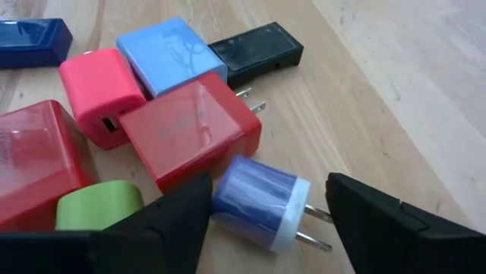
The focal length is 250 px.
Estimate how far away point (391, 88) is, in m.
0.16
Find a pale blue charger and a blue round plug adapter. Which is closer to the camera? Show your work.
Pale blue charger: pixel (171, 55), depth ≈ 13.9 cm
Blue round plug adapter: pixel (259, 202), depth ≈ 9.1 cm
Comparison: 9.1 < 13.9
Closer to the camera: blue round plug adapter
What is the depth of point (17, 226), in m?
0.09
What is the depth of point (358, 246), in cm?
8.1
